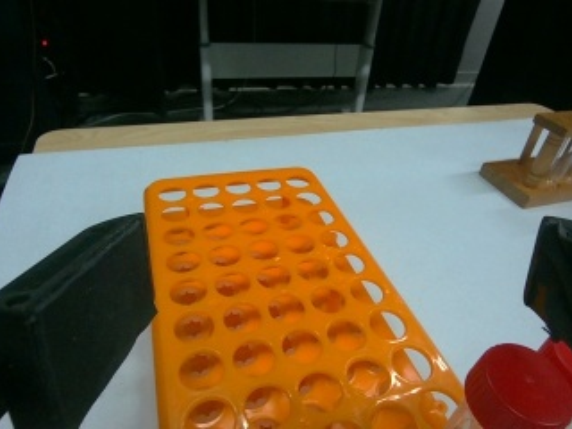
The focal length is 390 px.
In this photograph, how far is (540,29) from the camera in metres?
1.240

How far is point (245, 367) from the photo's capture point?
0.563 ft

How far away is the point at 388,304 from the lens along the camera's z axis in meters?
0.200

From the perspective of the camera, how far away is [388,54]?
2360 mm

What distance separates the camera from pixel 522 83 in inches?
52.44

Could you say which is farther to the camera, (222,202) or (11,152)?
(11,152)

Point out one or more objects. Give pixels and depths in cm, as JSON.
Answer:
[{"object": "rack", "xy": [265, 295], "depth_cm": 19.9}]

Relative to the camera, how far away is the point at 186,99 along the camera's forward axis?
210.1 centimetres

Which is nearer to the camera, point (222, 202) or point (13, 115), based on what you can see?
point (222, 202)

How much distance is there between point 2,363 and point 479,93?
1.773 metres

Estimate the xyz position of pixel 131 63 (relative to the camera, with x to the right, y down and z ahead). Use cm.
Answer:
(-63.3, -62.0, 161.5)

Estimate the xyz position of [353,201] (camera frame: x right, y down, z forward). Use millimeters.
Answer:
(63, -12, 361)

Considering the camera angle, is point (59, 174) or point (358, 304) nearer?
point (358, 304)

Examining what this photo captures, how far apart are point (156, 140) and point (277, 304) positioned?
1.097 feet

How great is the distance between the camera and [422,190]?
385 millimetres

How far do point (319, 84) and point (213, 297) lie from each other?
2.308 m

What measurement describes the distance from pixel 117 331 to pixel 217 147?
1.198ft

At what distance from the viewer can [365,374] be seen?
171mm
